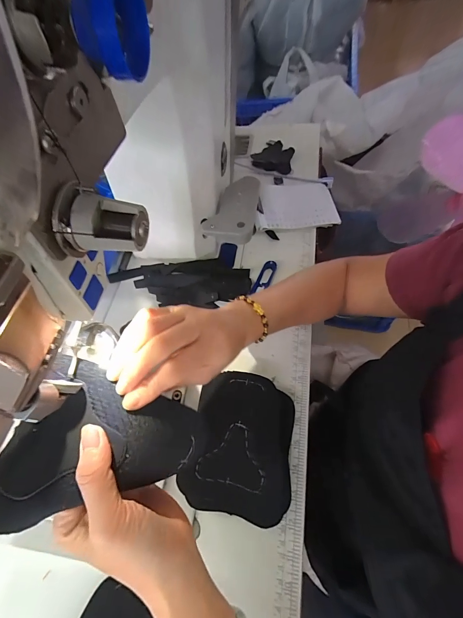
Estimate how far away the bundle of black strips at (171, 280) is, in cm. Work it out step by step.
Endpoints: (110, 282), (248, 269)
Physical size ≈ 21.0 cm
Apparent size = sqrt((248 - 110)^2 + (282 - 269)^2) = 139 px
Focal length ≈ 300 px
Distance = focal length * physical size / apparent size = 300 * 21.0 / 139 = 45.3 cm
